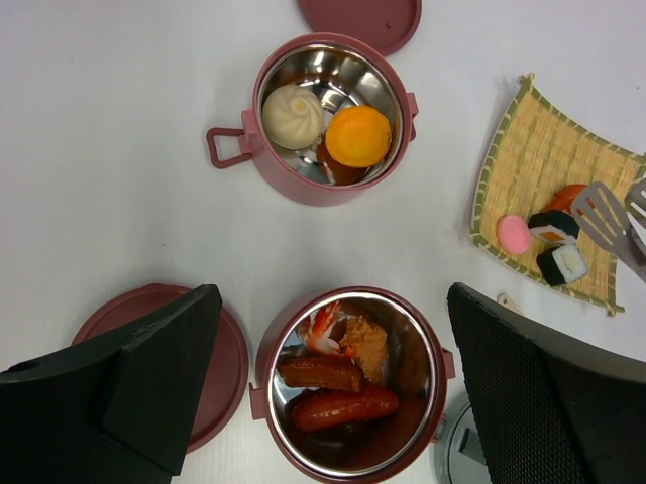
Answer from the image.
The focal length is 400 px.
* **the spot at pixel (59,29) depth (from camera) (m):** 0.345
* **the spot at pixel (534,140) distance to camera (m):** 0.470
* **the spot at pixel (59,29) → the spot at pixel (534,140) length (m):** 0.506
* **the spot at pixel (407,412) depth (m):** 0.325
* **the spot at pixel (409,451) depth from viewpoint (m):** 0.299
